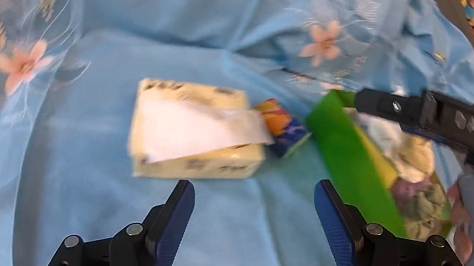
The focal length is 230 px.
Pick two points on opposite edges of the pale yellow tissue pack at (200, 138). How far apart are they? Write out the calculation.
Physical size ≈ 9.7 cm
Opposite edges: (197, 179), (206, 85)
Size in the image = √((206 - 197)² + (179 - 85)²) = 94 px
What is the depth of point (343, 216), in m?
0.083
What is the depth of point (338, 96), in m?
0.314
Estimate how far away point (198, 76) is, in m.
0.321
